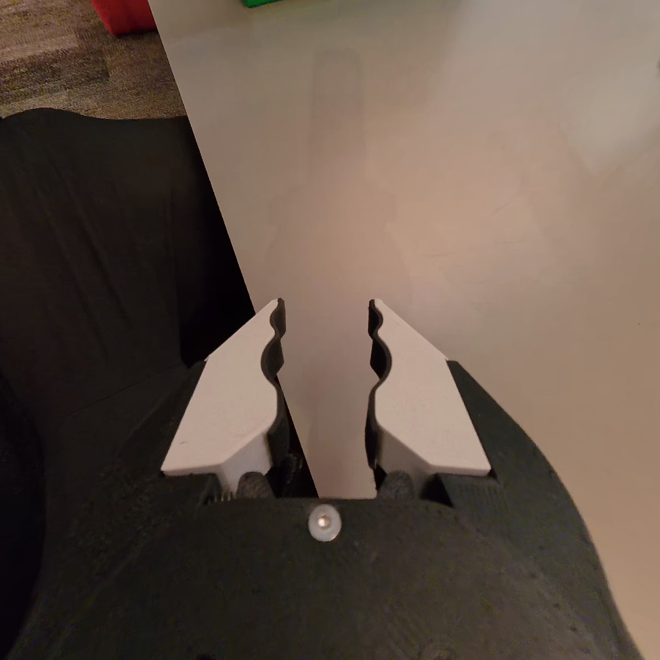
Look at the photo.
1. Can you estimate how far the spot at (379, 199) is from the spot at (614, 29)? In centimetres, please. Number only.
32.1
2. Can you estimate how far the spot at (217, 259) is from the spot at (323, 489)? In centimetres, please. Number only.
19.3
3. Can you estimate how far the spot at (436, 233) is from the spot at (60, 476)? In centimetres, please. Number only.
32.1
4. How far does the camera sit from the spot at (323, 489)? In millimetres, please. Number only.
189
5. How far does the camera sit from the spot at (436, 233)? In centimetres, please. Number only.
23.3
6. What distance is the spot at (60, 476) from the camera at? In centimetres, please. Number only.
18.2
